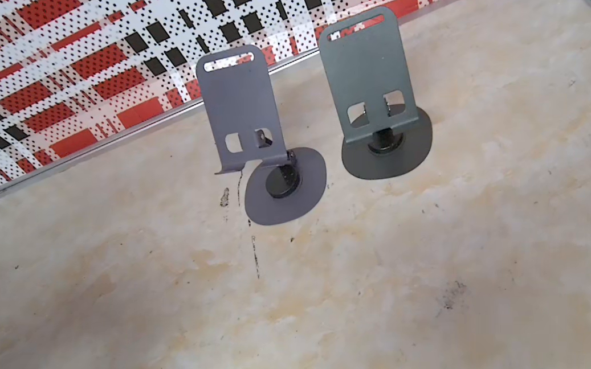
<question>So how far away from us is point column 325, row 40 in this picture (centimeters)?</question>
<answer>28.6cm</answer>
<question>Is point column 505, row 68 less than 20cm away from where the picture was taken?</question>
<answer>no</answer>
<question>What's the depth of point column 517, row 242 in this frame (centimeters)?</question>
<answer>24.4cm</answer>
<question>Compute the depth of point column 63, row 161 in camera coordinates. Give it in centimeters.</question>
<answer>62.0cm</answer>
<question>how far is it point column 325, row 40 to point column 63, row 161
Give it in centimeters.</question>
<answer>49.8cm</answer>
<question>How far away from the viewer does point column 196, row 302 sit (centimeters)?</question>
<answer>32.8cm</answer>
